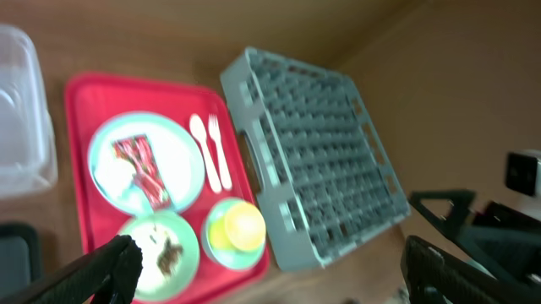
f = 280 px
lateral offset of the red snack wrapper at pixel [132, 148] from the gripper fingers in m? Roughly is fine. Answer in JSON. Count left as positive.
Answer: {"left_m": 0.23}
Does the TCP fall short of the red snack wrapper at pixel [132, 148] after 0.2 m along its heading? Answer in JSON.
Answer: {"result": true}
